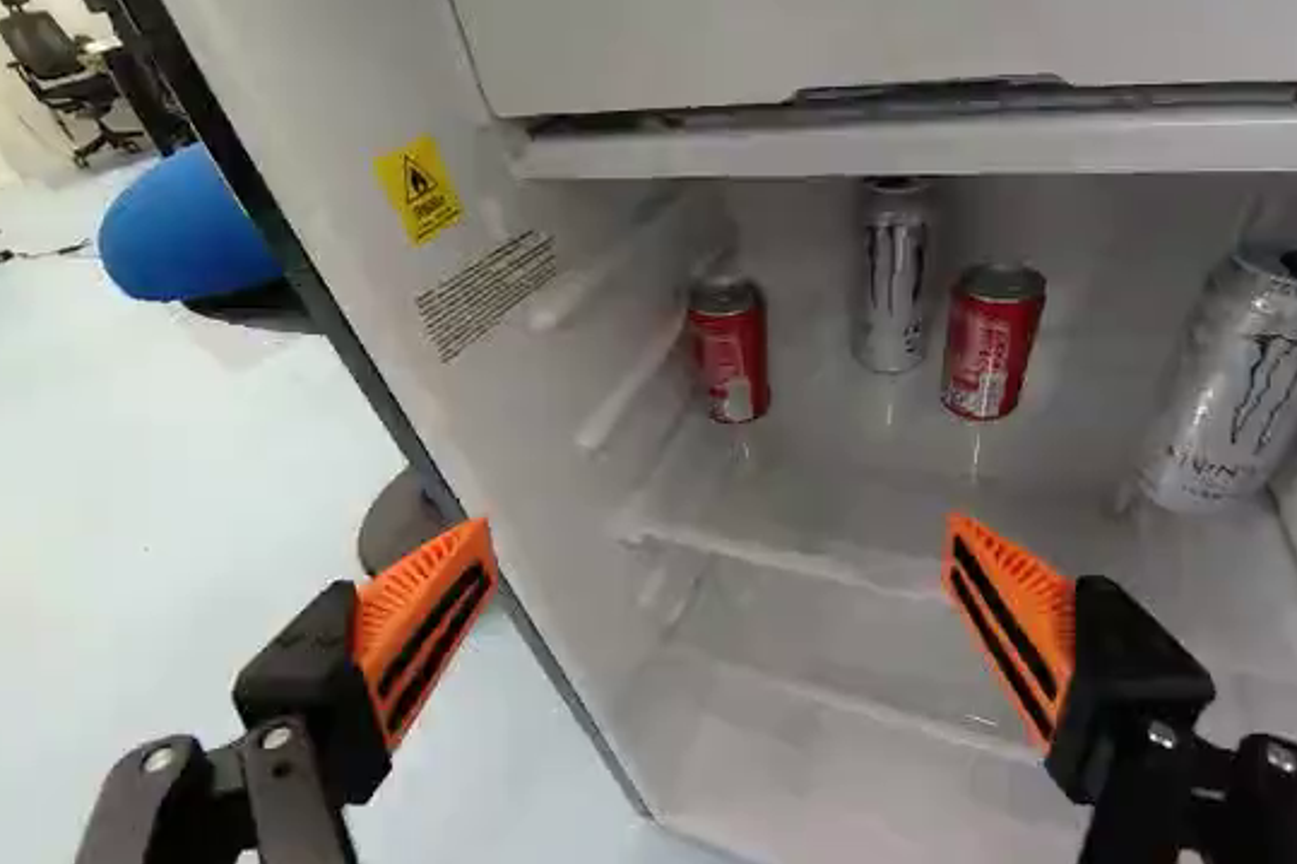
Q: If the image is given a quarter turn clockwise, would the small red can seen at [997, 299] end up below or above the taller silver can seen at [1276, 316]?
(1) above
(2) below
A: 1
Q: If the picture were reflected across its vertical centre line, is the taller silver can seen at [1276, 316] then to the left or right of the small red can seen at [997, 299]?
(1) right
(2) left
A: 2
